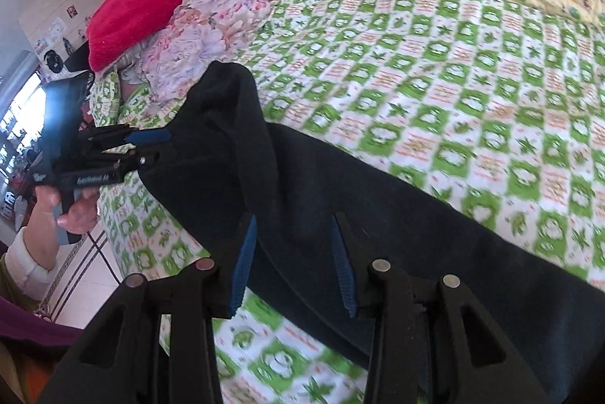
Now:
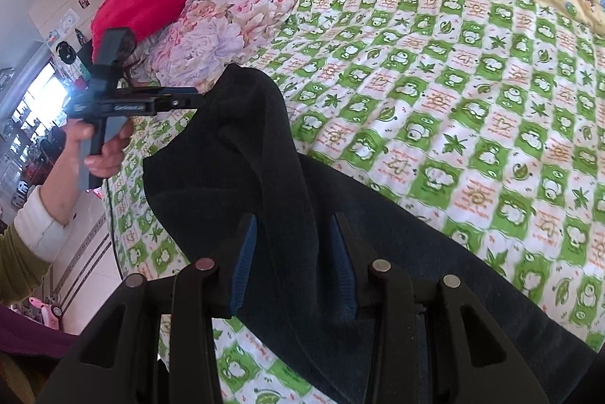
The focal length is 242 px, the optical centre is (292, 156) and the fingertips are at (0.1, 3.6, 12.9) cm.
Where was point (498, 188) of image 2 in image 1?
[437, 139]
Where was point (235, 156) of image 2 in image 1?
[216, 133]
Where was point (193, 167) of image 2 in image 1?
[181, 145]
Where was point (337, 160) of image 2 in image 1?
[300, 129]
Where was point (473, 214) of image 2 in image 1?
[414, 158]
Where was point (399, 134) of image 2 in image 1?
[351, 106]
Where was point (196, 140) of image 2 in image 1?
[184, 126]
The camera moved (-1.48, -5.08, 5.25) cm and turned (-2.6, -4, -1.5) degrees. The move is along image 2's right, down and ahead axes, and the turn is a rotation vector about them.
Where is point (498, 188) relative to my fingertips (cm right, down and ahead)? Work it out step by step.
In image 1: (437, 139)
Lens distortion: too large to triangulate
Estimated depth ≈ 15.4 cm
Right of the camera ≈ 18.1 cm
Down from the camera ≈ 2.8 cm
From the fingertips = (right, down, depth) − fingertips = (18.1, 2.8, 15.4) − (0.1, 3.6, 12.9) = (18.0, -0.8, 2.5) cm
If I closed now, would that point be between the fingertips? no
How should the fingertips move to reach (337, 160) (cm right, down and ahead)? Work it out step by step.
In image 1: (300, 129)
Lens distortion: small
With the camera's turn undone = (300, 129) rotated by (2.6, 4, 1.5) degrees = (318, 118)
Parallax in y = 118 − 160 = -42 px
Pixels from centre = 118 − 156 = -38 px
Depth = (focal length × move down − pixels from centre × move ahead) ÷ parallax = (242 × (-5.08) − (-38) × 5.25) ÷ (-42) = (-1229.36 − (-199.5)) ÷ (-42) = -1029.86 ÷ (-42) = 24.5 cm
Right of the camera = (x − centre x) × depth ÷ focal length = (337 − 292) × 24.5 ÷ 242 = 4.6 cm
Down from the camera = (y − centre y) × depth ÷ focal length = (160 − 156) × 24.5 ÷ 242 = 0.4 cm
From the fingertips = (right, down, depth) − fingertips = (4.6, 0.4, 24.5) − (0.1, 3.6, 12.9) = (4.5, -3.2, 11.6) cm
If I closed now, would that point be between the fingertips? no
